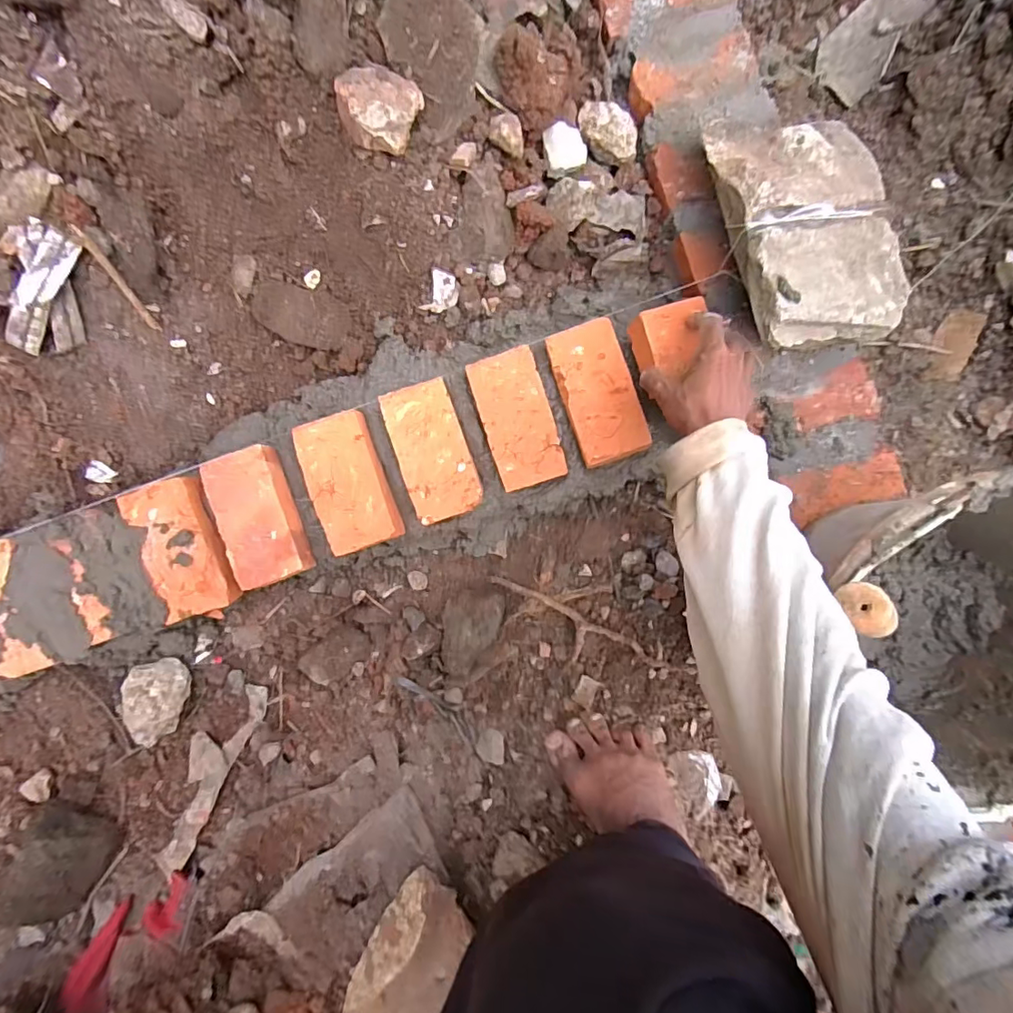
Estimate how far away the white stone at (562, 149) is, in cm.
59.0
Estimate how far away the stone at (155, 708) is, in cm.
66.5
